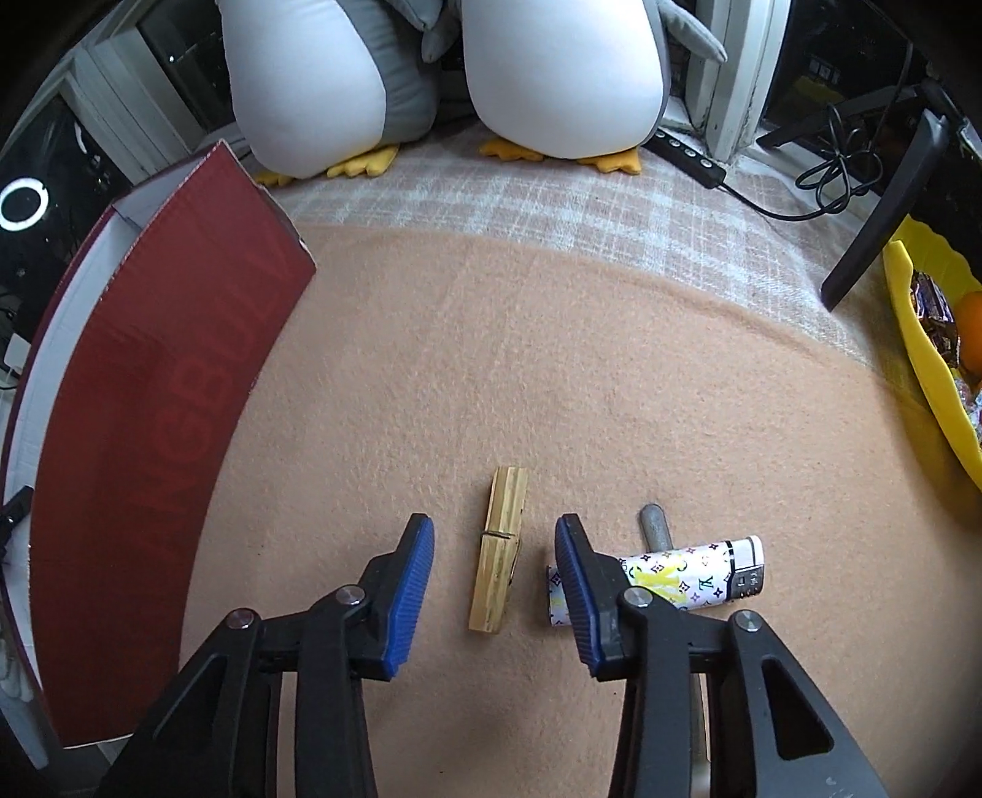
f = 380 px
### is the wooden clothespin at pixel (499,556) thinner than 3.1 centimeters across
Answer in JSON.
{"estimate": true}

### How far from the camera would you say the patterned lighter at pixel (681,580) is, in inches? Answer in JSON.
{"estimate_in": 4.4}

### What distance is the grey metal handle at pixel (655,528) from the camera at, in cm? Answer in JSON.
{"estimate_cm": 13.0}

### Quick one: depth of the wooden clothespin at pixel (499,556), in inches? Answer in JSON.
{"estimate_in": 4.9}

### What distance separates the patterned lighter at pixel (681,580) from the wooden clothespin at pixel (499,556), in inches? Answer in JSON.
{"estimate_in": 2.5}

